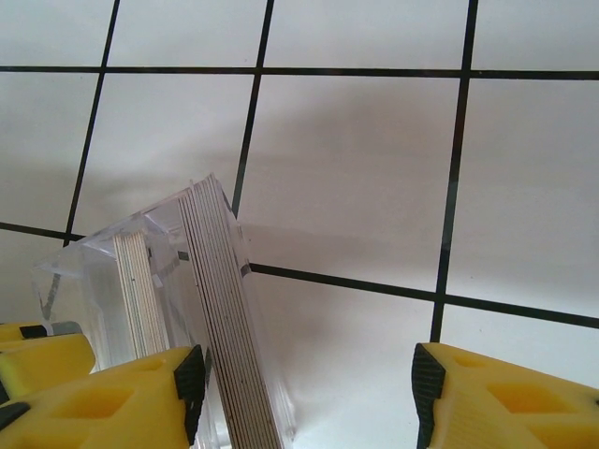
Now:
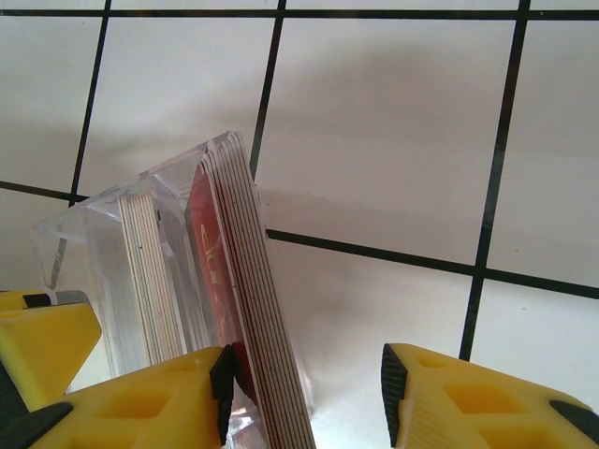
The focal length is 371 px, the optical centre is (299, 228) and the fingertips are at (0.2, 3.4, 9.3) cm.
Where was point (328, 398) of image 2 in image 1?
[309, 419]
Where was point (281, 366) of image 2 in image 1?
[250, 378]
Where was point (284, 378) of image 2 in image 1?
[253, 389]
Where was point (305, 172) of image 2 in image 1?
[283, 208]
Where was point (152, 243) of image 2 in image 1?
[143, 276]
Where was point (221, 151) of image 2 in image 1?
[198, 190]
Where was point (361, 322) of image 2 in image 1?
[336, 347]
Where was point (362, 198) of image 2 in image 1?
[335, 232]
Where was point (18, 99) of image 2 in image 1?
[18, 145]
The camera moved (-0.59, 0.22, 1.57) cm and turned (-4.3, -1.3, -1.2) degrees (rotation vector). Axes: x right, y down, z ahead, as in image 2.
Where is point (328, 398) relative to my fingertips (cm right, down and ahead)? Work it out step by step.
Match in image 1: (309, 419)
Lens distortion: small
With the camera's turn undone = (309, 419) rotated by (4.3, 1.3, 1.2) degrees = (313, 385)
Disparity in x = 313 − 328 = -15 px
Pixels from centre = 313 − 299 = 14 px
Depth = (focal length × move right − pixels from centre × move ahead) ÷ disparity = (371 × (-0.59) − 14 × 1.57) ÷ (-15) = (-218.89 − 21.98) ÷ (-15) = -240.87 ÷ (-15) = 16.1 cm
Right of the camera = (x − centre x) × depth ÷ focal length = (328 − 299) × 16.1 ÷ 371 = 1.3 cm
Down from the camera = (y − centre y) × depth ÷ focal length = (398 − 228) × 16.1 ÷ 371 = 7.4 cm
Offset = (right, down, depth) − fingertips = (1.3, 7.4, 16.1) − (0.2, 3.4, 9.3) = (1.1, 4.0, 6.8) cm
Between the fingers? no
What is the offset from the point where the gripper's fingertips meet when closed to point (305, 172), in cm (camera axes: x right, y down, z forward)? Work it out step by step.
Match in image 1: (283, 208)
Lens distortion: small
With the camera's turn undone = (283, 208) rotated by (4.3, 1.3, 1.2) degrees = (292, 180)
Disparity in x = 292 − 305 = -13 px
Pixels from centre = 292 − 299 = -7 px
Depth = (focal length × move right − pixels from centre × move ahead) ÷ disparity = (371 × (-0.59) − (-7) × 1.57) ÷ (-13) = (-218.89 − (-10.99)) ÷ (-13) = -207.9 ÷ (-13) = 16.0 cm
Right of the camera = (x − centre x) × depth ÷ focal length = (305 − 299) × 16.0 ÷ 371 = 0.3 cm
Down from the camera = (y − centre y) × depth ÷ focal length = (172 − 228) × 16.0 ÷ 371 = -2.4 cm
Offset = (right, down, depth) − fingertips = (0.3, -2.4, 16.0) − (0.2, 3.4, 9.3) = (0.1, -5.8, 6.7) cm
Between the fingers? no
